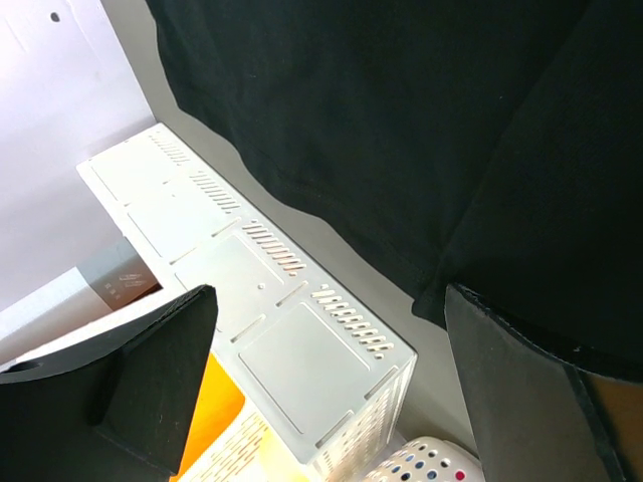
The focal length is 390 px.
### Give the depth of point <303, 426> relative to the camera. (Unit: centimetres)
21.0cm

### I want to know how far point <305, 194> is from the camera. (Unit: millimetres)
198mm

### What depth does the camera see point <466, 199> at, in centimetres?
12.1cm

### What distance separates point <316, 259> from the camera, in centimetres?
27.3cm

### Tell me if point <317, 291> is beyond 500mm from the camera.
No

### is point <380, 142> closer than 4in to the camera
No

